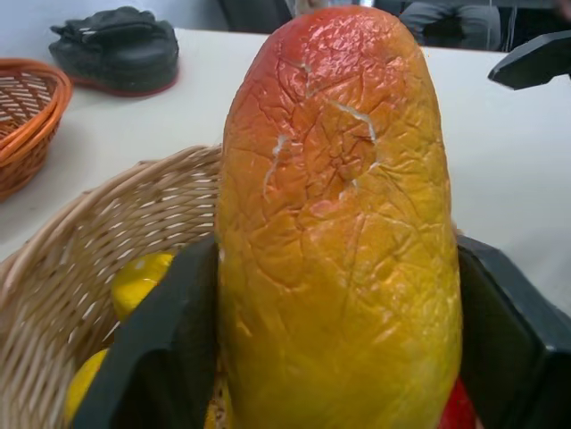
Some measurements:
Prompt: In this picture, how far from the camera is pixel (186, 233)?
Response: Approx. 23.4 cm

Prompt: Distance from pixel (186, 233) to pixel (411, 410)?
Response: Approx. 19.5 cm

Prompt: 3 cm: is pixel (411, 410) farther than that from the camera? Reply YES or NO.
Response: YES

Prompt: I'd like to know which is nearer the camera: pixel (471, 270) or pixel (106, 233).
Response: Pixel (471, 270)

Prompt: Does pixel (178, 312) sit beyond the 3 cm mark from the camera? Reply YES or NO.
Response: YES

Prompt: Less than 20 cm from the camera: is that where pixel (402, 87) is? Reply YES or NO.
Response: YES

